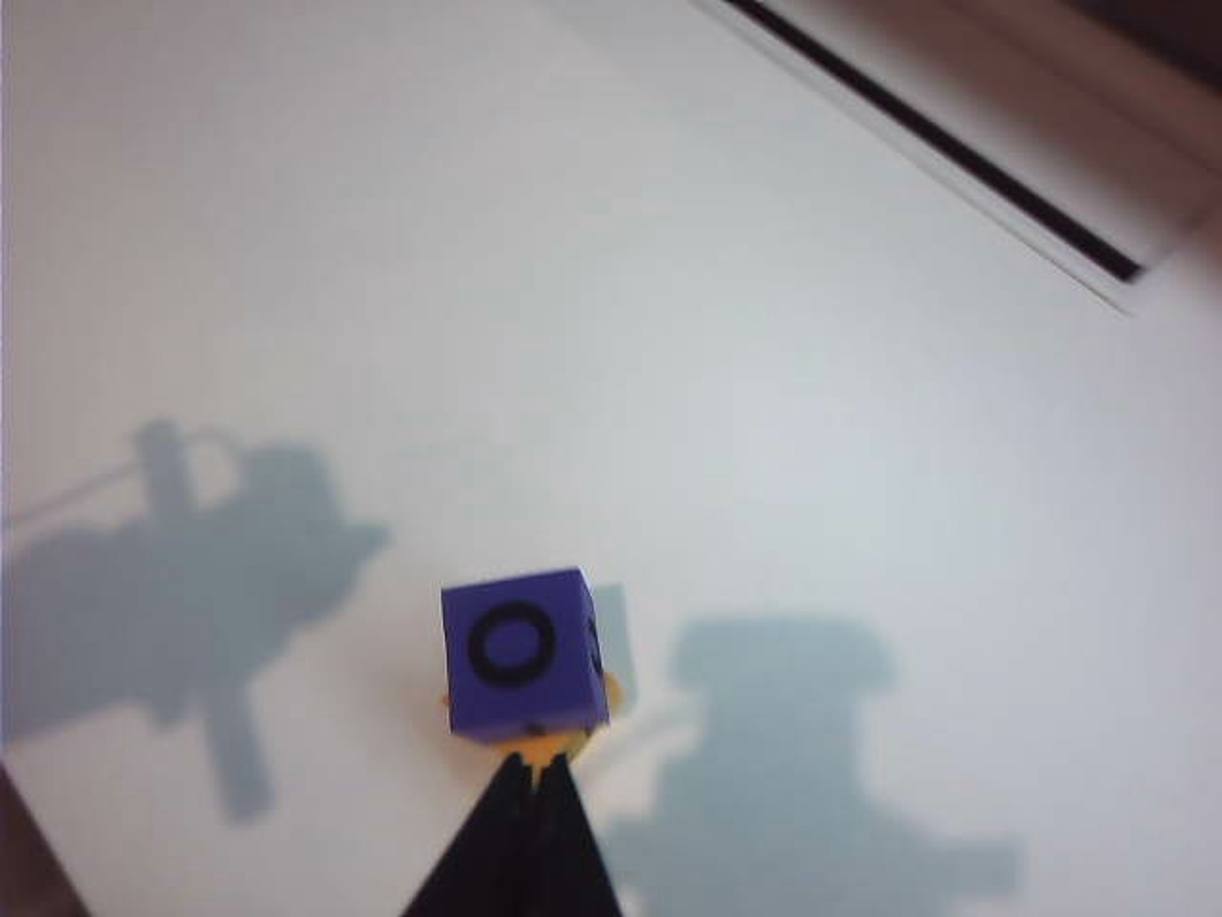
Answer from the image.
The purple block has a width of 0.051 meters.
